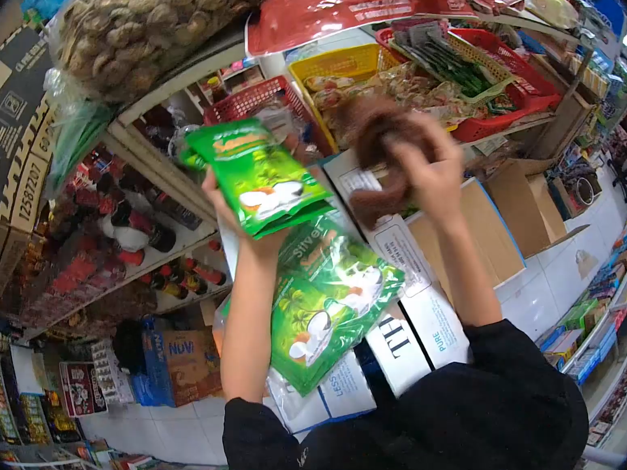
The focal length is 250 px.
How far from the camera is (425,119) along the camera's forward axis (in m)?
0.20

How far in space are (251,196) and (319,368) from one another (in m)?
0.21

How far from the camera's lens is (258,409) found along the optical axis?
0.25 meters

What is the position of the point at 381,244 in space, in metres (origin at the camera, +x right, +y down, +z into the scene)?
(0.099, 0.013, 0.356)

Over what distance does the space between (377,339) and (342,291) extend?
84 millimetres

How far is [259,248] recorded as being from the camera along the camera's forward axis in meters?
0.28

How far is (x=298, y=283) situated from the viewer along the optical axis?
1.067 ft

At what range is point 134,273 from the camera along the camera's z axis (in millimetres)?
575

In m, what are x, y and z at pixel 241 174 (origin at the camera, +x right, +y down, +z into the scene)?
(-0.070, -0.059, 0.232)

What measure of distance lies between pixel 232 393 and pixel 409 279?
0.937 ft

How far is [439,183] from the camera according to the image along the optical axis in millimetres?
208

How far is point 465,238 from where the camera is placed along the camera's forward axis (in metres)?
0.23

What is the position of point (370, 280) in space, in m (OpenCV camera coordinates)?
(0.075, 0.061, 0.325)

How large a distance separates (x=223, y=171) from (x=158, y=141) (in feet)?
1.48

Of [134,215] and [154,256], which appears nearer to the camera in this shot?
[134,215]

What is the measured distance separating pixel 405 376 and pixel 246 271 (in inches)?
10.03

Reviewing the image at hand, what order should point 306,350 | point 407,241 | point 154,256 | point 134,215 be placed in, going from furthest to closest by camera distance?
1. point 154,256
2. point 134,215
3. point 407,241
4. point 306,350

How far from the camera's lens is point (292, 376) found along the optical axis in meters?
0.28

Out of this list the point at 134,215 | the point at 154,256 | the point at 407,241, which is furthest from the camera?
the point at 154,256

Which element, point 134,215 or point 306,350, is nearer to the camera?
point 306,350

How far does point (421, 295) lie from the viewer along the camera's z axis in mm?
325

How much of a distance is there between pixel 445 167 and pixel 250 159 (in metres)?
0.19
